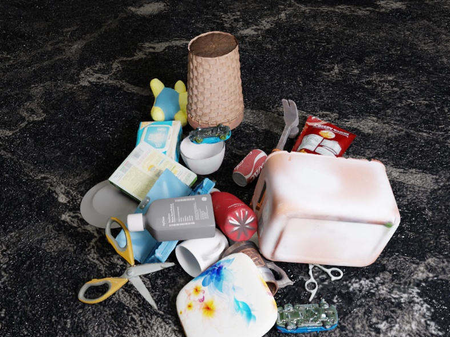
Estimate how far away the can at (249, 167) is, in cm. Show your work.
Edges: (265, 152), (235, 183)
Real span across the view ~ 10.5 cm
Apparent span = sqrt((265 - 235)**2 + (183 - 152)**2) = 43 px
Focal length ~ 530 px
Distance = focal length * real span / apparent span = 530 * 10.5 / 43 = 129.4 cm
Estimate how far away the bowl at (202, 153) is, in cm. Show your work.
Edges: (180, 154), (224, 154)
Real span across the view ~ 11.3 cm
Apparent span = 224 - 180 = 44 px
Distance = focal length * real span / apparent span = 530 * 11.3 / 44 = 136.1 cm
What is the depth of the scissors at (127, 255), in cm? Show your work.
Edges: (118, 218), (84, 303)
Real span across the view ~ 18.6 cm
Apparent span = sqrt((118 - 84)**2 + (303 - 218)**2) = 92 px
Distance = focal length * real span / apparent span = 530 * 18.6 / 92 = 107.2 cm
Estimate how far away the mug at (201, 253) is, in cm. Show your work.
Edges: (180, 266), (223, 234)
Real span across the view ~ 11.1 cm
Apparent span = sqrt((223 - 180)**2 + (266 - 234)**2) = 54 px
Distance = focal length * real span / apparent span = 530 * 11.1 / 54 = 108.9 cm
